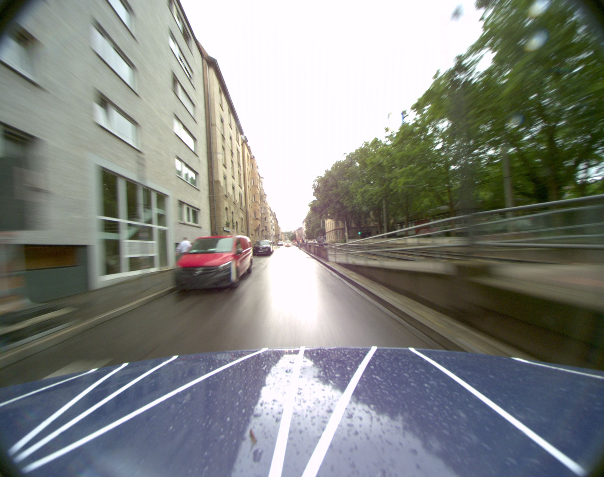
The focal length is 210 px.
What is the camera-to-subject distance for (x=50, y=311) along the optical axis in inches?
212

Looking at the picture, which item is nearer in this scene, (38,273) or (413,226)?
(38,273)

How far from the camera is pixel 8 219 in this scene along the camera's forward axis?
333 centimetres

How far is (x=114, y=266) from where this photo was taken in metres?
9.78

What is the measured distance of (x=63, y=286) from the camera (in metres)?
6.05

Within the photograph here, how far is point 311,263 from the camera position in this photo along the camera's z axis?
52.4 ft

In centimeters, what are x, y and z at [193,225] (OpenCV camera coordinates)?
(-767, -105, 1483)

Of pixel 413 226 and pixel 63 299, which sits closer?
pixel 63 299

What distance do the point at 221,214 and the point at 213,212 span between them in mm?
743

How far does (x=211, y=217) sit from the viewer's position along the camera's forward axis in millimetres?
17746

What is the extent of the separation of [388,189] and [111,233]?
29210mm

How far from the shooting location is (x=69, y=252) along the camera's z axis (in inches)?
248

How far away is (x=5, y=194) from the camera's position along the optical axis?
3275 mm

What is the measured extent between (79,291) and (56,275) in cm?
84

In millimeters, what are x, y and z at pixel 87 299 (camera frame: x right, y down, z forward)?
(-6604, 1799, 6491)

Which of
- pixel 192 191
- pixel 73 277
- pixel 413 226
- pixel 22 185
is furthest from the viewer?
pixel 413 226

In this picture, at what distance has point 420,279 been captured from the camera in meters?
5.01

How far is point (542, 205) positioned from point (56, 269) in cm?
4068

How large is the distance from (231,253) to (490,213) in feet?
133

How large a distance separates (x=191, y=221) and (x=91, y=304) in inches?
364

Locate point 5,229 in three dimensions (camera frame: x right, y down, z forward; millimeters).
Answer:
(-4636, -169, 3302)

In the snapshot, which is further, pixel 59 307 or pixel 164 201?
pixel 164 201

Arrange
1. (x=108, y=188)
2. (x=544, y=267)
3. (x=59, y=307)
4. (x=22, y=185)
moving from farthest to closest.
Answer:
(x=108, y=188) → (x=544, y=267) → (x=59, y=307) → (x=22, y=185)
